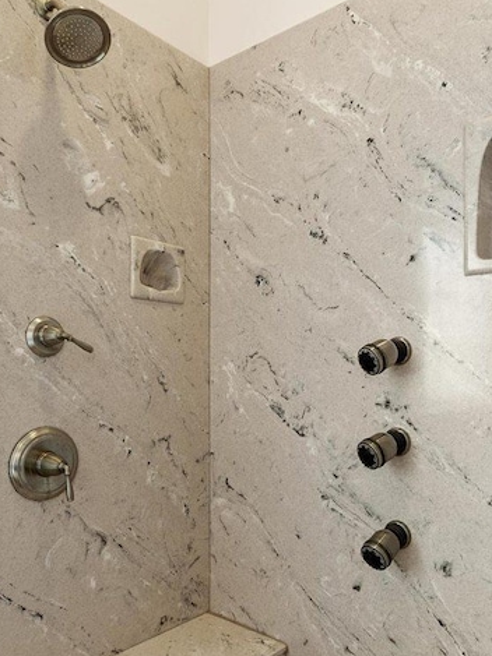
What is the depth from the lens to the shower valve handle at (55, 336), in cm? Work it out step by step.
Edges: (30, 351), (92, 345)
Physical size parallel to the image plane ≈ 13.2 cm
Apparent size = √((92 - 30)² + (351 - 345)²) = 62 px
Focal length ≈ 570 px
Distance from the camera = focal length × physical size / apparent size = 570 × 13.2 / 62 = 121.4 cm
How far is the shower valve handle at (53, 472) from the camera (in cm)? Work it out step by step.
Edges: (33, 461), (74, 496)
Physical size parallel to the image plane ≈ 11.1 cm
Apparent size = √((74 - 33)² + (496 - 461)²) = 54 px
Distance from the camera = focal length × physical size / apparent size = 570 × 11.1 / 54 = 117.2 cm
